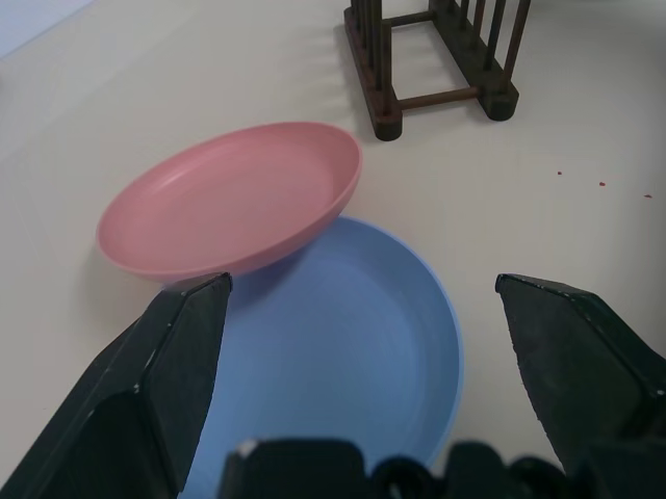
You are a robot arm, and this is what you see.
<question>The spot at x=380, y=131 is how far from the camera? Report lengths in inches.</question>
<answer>12.2 in.</answer>
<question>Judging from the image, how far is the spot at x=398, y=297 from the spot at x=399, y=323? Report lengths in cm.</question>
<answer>1.5 cm.</answer>
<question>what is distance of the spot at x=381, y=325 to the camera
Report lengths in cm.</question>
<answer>21.7 cm.</answer>
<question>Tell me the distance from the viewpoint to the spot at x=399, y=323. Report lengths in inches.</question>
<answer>8.5 in.</answer>
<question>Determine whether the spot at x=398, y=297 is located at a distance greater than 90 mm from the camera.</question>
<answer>Yes.</answer>
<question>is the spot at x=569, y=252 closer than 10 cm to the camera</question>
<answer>No.</answer>
